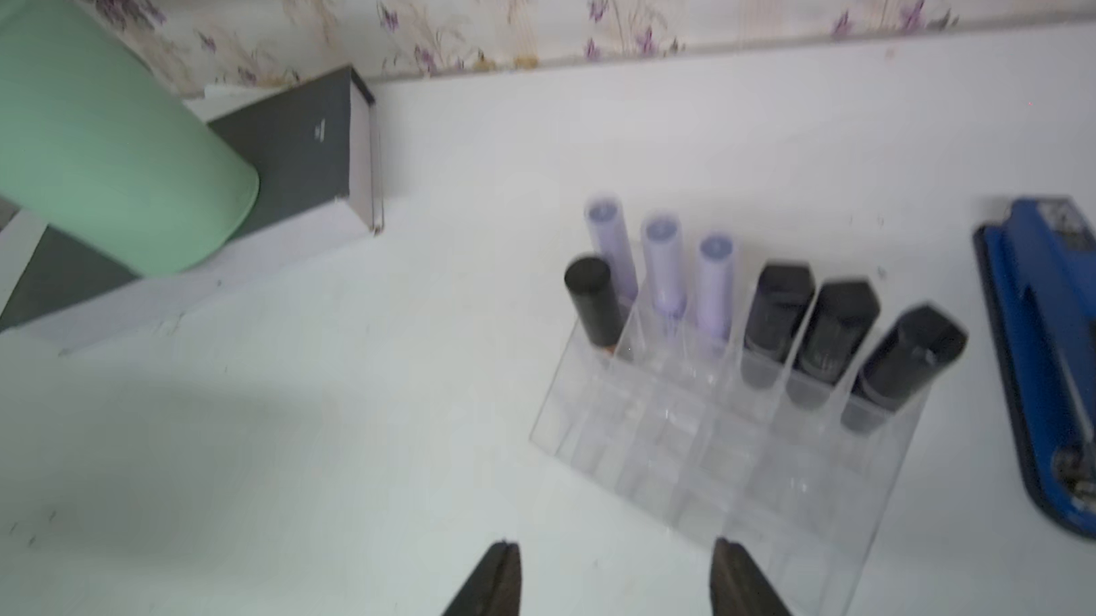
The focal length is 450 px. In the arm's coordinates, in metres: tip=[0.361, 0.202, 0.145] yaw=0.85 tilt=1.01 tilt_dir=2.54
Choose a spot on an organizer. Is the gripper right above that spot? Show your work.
Organizer: pixel (797, 573)
Spot straight below the gripper: (665, 583)
Offset right in the image ≈ 0.060 m
Offset up in the image ≈ 0.004 m
Image right, in the arm's axes = (cos(yaw), sin(yaw)) = (cos(0.85), sin(0.85)) = (0.660, 0.751)
Image up, in the arm's axes = (-sin(yaw), cos(yaw)) = (-0.751, 0.660)
Move = offset right × image right + offset up × image up = 0.060 × (0.660, 0.751) + 0.004 × (-0.751, 0.660) = (0.037, 0.048) m
Goal = tip + move = (0.361, 0.202) + (0.037, 0.048) = (0.398, 0.250) m
Length of the move = √(0.037² + 0.048²) = 0.061 m
Lined up (within 0.02 m)? 0.061 ≥ 0.02, so no
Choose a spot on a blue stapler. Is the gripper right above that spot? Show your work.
Blue stapler: pixel (1064, 341)
Spot straight below the gripper: (665, 583)
Offset right in the image ≈ 0.184 m
Offset up in the image ≈ 0.087 m
Image right, in the arm's axes = (cos(yaw), sin(yaw)) = (cos(0.85), sin(0.85)) = (0.660, 0.751)
Image up, in the arm's axes = (-sin(yaw), cos(yaw)) = (-0.751, 0.660)
Move = offset right × image right + offset up × image up = 0.184 × (0.660, 0.751) + 0.087 × (-0.751, 0.660) = (0.056, 0.196) m
Goal = tip + move = (0.361, 0.202) + (0.056, 0.196) = (0.417, 0.398) m
Length of the move = √(0.056² + 0.196²) = 0.204 m
Lined up (within 0.02 m)? 0.204 ≥ 0.02, so no
